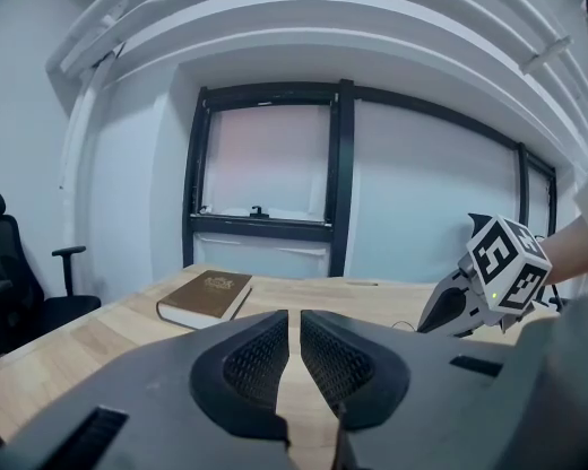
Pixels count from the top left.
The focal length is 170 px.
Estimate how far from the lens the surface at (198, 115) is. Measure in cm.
~82.0 centimeters
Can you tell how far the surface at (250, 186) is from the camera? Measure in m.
~0.950 meters
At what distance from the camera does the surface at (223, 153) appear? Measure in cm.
~92.5 centimeters
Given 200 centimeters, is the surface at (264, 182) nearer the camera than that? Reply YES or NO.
YES
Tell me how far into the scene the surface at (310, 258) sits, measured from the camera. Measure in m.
~0.964 meters
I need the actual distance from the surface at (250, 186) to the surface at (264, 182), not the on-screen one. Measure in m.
~0.085 meters
